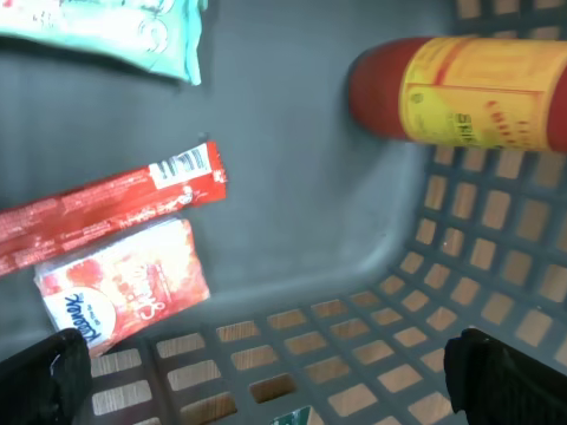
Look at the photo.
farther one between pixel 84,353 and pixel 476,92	pixel 476,92
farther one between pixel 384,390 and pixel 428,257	pixel 428,257
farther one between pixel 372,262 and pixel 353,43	pixel 372,262
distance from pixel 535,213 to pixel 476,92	11 centimeters
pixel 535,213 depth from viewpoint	24 centimeters
